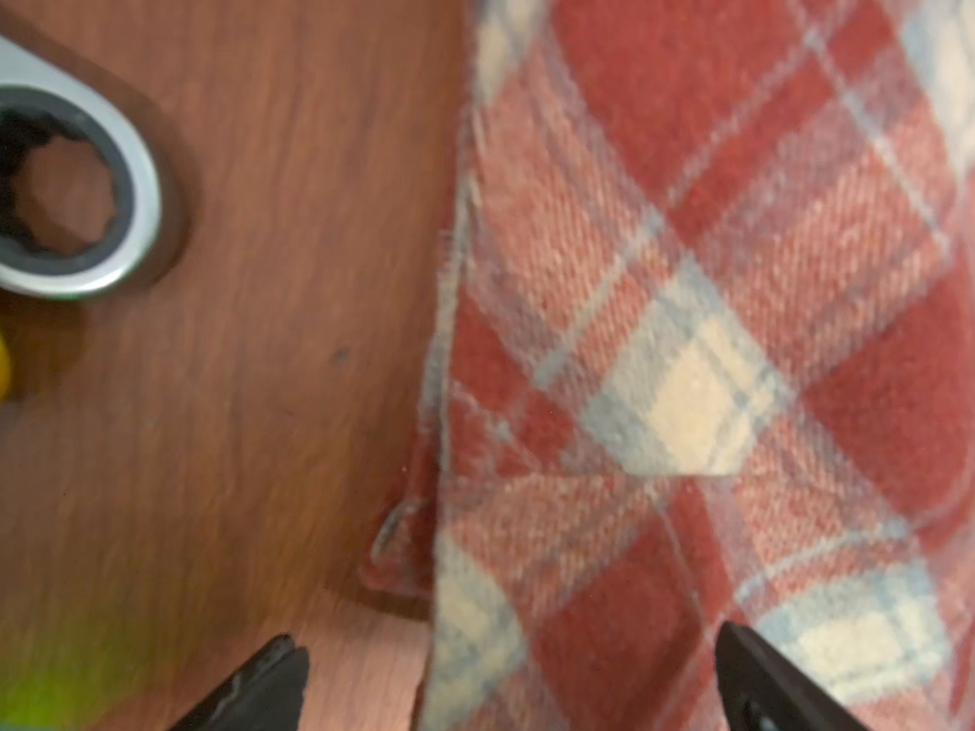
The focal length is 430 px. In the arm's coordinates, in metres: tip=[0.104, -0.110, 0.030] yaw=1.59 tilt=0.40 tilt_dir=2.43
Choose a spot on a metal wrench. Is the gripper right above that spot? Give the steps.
Metal wrench: at (39, 188)
Going straight down, the gripper lands at: (494, 578)
Error right in the picture: about -0.085 m
Error up in the picture: about 0.089 m
Picture right, in the arm's axes = (cos(yaw), sin(yaw)) = (cos(1.59), sin(1.59)) = (-0.019, 1.000)
Picture up, in the arm's axes = (-sin(yaw), cos(yaw)) = (-1.000, -0.019)
Move = error right * picture right + error up * picture up = -0.085 * (-0.019, 1.000) + 0.089 * (-1.000, -0.019) = (-0.087, -0.087) m
Target = tip + move = (0.104, -0.110) + (-0.087, -0.087) = (0.017, -0.197) m
Length of the move = sqrt((-0.087)^2 + (-0.087)^2) = 0.123 m
Lined up (within 0.02 m)? 0.123 >= 0.02, so no
